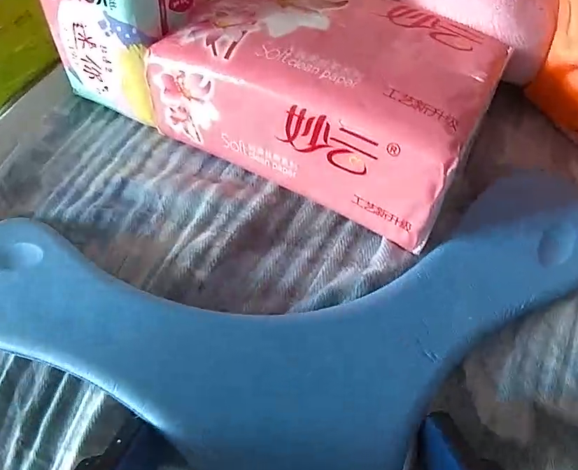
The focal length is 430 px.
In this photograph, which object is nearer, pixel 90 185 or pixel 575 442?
pixel 575 442

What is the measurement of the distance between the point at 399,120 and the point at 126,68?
0.345ft

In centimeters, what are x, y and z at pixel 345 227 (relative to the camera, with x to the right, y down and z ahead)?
(1.9, -0.3, 14.9)

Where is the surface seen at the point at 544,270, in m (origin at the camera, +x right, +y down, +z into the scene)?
(0.089, 0.009, 0.132)

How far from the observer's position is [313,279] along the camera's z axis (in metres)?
0.14

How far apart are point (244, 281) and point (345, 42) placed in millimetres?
85

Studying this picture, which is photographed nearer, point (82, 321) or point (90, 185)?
point (82, 321)

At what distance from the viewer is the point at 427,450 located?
0.10 m

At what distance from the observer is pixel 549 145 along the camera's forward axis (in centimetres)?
18.1

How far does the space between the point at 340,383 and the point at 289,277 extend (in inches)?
1.60

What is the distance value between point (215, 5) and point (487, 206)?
127 millimetres

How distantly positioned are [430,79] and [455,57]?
0.02m

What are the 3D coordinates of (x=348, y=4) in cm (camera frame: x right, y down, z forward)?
(2.2, -8.9, 14.7)

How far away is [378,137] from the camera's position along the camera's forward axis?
116 mm

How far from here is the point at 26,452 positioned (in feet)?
0.33

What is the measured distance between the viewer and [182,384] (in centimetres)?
10.8

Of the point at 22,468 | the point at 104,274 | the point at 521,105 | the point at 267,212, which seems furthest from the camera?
the point at 521,105

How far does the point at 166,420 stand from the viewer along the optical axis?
0.334ft

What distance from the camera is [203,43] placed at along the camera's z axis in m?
0.14

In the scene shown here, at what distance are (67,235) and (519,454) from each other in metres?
0.17

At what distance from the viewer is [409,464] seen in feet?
0.33

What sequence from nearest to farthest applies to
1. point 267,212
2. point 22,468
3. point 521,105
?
point 22,468, point 267,212, point 521,105

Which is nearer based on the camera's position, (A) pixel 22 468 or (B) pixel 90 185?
(A) pixel 22 468
